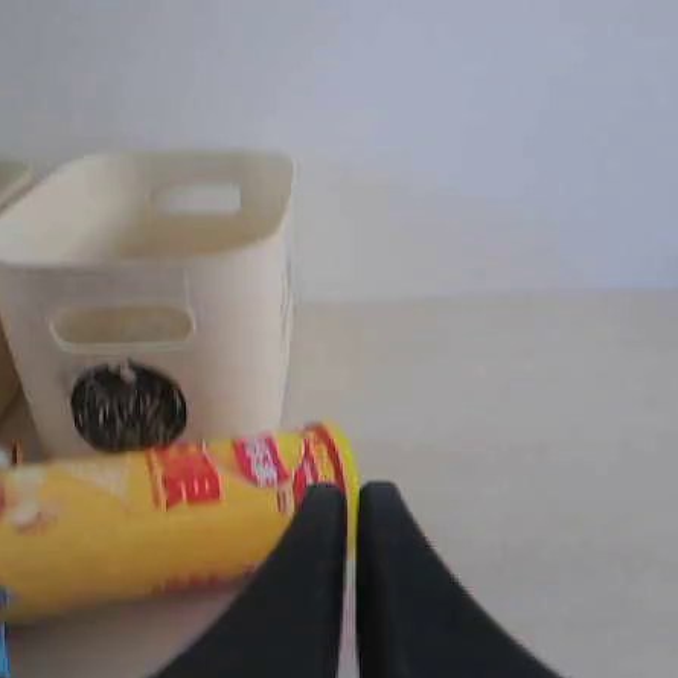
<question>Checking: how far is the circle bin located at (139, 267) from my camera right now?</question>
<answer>40.0 cm.</answer>
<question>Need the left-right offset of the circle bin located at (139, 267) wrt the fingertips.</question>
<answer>Left: 11.4 cm.</answer>
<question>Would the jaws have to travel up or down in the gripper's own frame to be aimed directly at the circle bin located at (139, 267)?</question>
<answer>Down.</answer>
